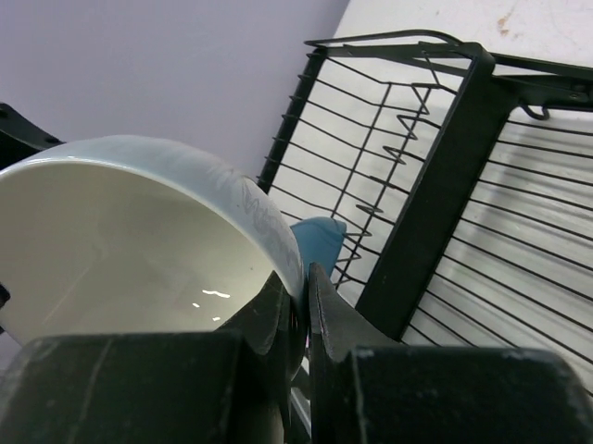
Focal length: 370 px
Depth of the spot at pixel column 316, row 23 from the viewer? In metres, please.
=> The depth of the spot at pixel column 316, row 23 is 0.598 m.
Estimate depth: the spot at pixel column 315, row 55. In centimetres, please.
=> The spot at pixel column 315, row 55 has a depth from the camera of 36.6 cm.
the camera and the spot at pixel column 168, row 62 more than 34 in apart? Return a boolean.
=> false
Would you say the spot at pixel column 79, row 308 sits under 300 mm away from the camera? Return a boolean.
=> true
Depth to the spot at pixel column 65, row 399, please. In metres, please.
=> The range from the camera to the spot at pixel column 65, row 399 is 0.031 m.
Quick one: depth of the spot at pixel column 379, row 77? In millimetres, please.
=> Seen from the camera, the spot at pixel column 379, row 77 lies at a depth of 474 mm.
